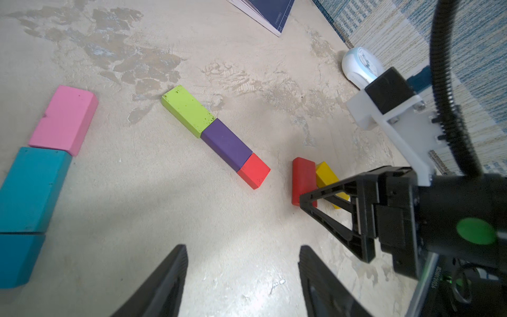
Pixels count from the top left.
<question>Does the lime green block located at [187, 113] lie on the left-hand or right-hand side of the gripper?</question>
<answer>left</answer>
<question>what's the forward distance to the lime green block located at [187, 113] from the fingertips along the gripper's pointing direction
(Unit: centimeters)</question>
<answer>14.9 centimeters</answer>
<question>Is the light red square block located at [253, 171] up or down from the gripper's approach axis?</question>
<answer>down</answer>
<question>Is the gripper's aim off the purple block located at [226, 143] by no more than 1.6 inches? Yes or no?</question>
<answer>yes</answer>
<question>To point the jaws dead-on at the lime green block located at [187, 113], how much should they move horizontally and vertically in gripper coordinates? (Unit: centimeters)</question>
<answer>7.0 centimeters to the left, then 3.2 centimeters up</answer>
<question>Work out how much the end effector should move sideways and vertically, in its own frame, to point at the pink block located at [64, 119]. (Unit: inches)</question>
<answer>6.5 inches to the left, then 1.6 inches up</answer>
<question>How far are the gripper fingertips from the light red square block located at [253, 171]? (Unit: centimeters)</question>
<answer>12.5 centimeters</answer>
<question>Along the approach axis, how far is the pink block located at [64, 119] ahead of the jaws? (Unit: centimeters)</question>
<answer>9.5 centimeters</answer>
